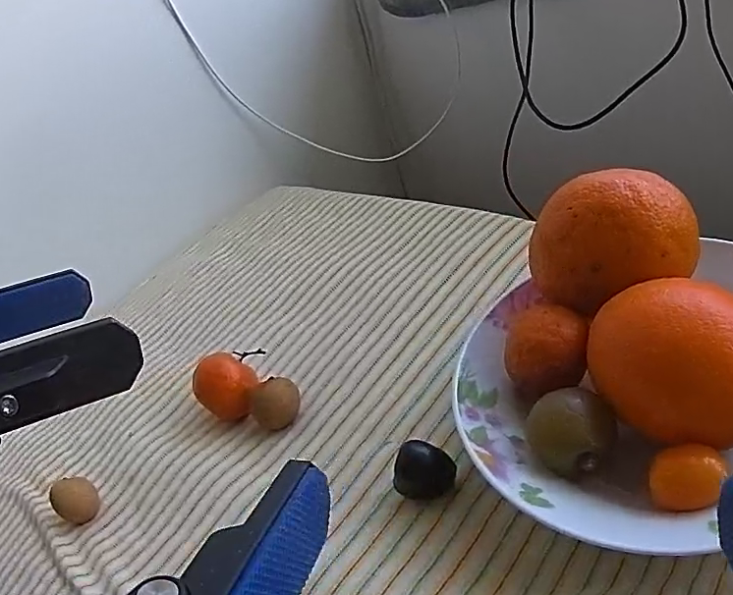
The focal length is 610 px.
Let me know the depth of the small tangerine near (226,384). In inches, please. 12.4 inches.
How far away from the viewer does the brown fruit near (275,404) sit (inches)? Roughly 11.9 inches.
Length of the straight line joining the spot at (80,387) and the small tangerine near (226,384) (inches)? About 7.0 inches, straight-line.
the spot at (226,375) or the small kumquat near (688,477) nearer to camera That's the small kumquat near (688,477).
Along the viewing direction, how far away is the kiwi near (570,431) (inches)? I'd say 7.9 inches.
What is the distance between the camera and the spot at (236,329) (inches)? Approximately 15.7 inches.
